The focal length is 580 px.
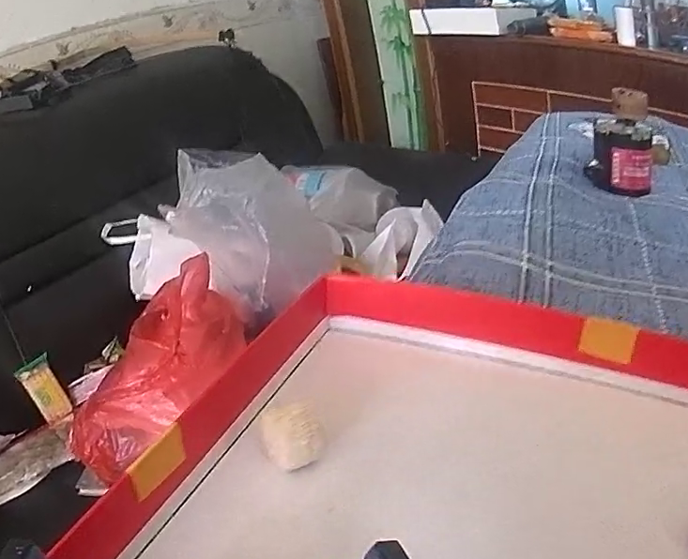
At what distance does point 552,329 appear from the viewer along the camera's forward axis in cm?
24.1

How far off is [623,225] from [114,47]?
115.7 centimetres

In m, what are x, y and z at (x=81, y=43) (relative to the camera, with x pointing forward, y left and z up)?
(1.114, 0.534, 0.548)

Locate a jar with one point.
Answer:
(624, 162)

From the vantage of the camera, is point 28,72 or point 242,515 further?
point 28,72

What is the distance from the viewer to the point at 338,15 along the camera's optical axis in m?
1.404

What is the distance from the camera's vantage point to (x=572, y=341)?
9.39 inches

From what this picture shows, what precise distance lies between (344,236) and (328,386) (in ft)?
2.539

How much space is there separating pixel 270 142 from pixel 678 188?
92.5cm

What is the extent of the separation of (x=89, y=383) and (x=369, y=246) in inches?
19.88

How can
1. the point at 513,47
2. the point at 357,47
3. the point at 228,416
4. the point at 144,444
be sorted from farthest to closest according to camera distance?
1. the point at 357,47
2. the point at 513,47
3. the point at 144,444
4. the point at 228,416

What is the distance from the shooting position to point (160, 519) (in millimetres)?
164

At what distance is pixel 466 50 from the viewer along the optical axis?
1223 mm

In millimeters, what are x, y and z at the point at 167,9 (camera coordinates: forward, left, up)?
(1280, 386, 684)

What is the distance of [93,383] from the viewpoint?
0.822 meters

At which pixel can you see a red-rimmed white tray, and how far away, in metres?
(492,317), 0.251 metres

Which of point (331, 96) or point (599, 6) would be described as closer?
point (599, 6)

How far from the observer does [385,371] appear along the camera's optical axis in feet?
0.798

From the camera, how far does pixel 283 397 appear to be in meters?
0.227
